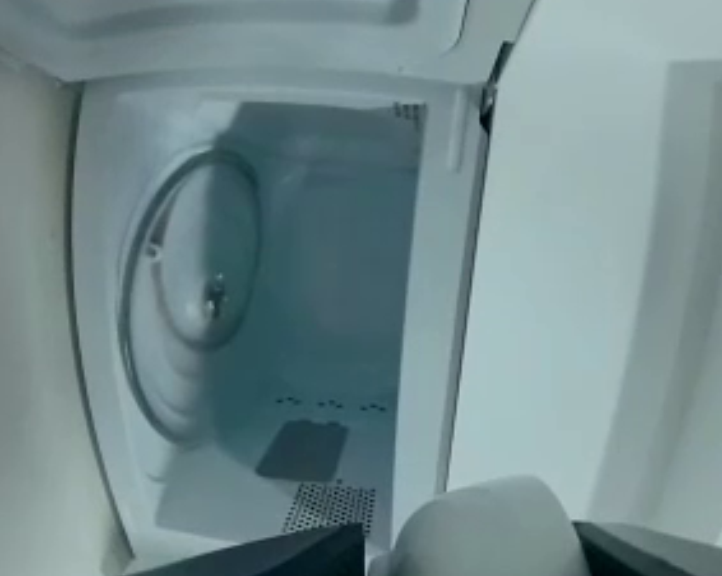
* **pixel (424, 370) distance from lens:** 20.1 cm
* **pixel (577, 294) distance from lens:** 46.4 cm
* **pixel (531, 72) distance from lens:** 42.8 cm
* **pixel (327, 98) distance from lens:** 19.8 cm
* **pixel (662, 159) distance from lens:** 41.9 cm
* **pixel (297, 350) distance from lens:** 47.4 cm
